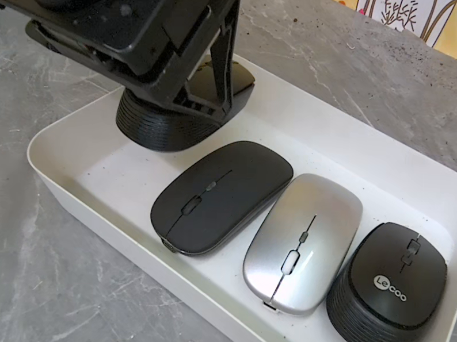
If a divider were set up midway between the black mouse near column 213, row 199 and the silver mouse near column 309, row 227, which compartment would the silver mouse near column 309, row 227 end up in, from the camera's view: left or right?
Right.
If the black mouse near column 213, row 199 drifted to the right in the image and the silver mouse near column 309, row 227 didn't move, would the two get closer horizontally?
Yes.
